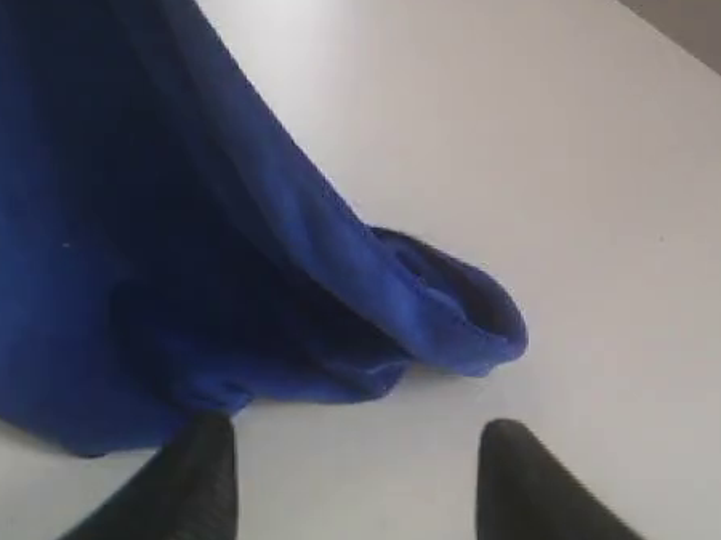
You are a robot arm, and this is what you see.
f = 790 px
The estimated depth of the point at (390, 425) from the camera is 40.1 centimeters.
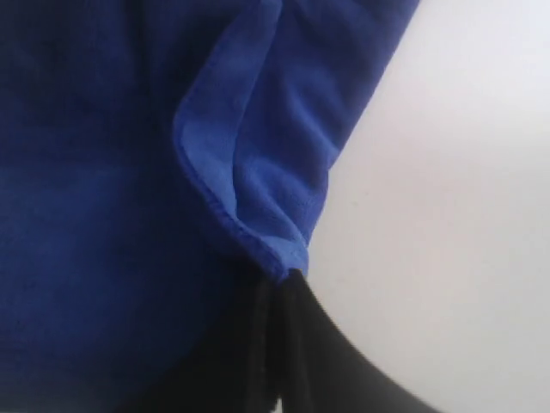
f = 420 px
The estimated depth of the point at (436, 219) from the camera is 27.3 centimeters.
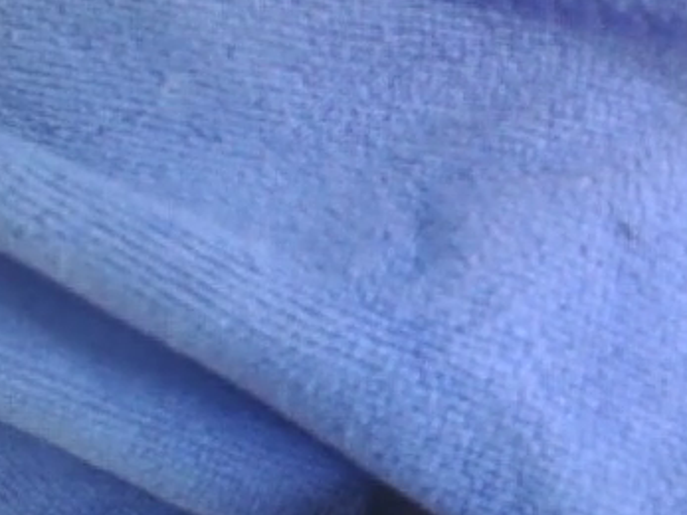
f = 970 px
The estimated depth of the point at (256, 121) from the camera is 10.6 centimeters.
